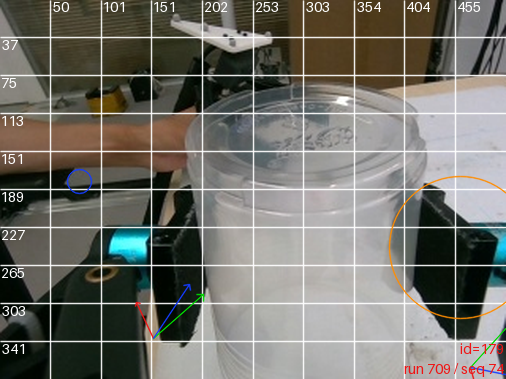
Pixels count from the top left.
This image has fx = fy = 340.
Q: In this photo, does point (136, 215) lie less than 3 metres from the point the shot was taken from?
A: yes
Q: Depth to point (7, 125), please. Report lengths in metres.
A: around 0.37 metres
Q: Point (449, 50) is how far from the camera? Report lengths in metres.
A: around 1.82 metres
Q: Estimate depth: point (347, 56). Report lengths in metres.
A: around 1.84 metres
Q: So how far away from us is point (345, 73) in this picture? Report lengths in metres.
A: around 1.90 metres
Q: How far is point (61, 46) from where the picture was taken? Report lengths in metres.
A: around 2.29 metres
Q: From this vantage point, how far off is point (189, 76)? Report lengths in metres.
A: around 0.35 metres
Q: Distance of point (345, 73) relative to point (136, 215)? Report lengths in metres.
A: around 1.34 metres
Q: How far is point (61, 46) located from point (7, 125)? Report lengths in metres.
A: around 2.33 metres
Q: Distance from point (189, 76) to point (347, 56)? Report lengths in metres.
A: around 1.72 metres
